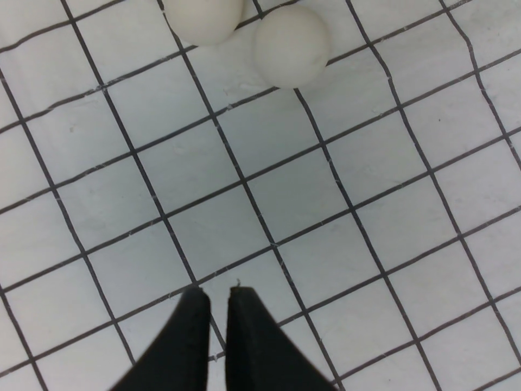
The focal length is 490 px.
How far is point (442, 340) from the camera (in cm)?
26.5
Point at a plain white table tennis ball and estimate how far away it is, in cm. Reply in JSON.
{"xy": [292, 49], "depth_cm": 23.9}
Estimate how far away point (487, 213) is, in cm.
26.9
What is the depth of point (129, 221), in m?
0.261
